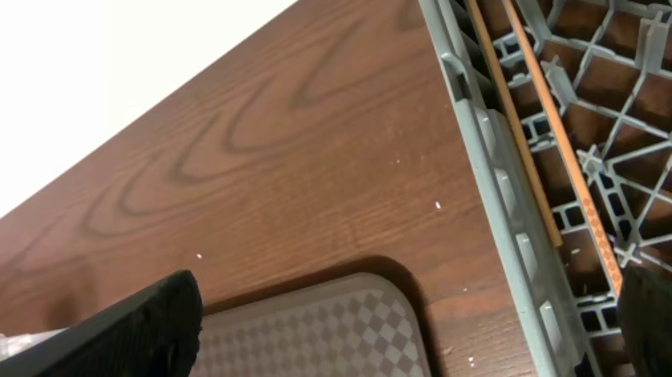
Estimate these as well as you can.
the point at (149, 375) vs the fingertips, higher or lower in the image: lower
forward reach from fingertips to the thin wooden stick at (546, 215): 17.8 centimetres
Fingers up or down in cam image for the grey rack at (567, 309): down
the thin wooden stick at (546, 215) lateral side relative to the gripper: right
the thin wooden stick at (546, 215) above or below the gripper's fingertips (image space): above
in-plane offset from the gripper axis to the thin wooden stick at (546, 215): right 9.9 centimetres / down 9.4 centimetres
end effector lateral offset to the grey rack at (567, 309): right 10.4 centimetres
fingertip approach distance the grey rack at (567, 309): 13.0 centimetres
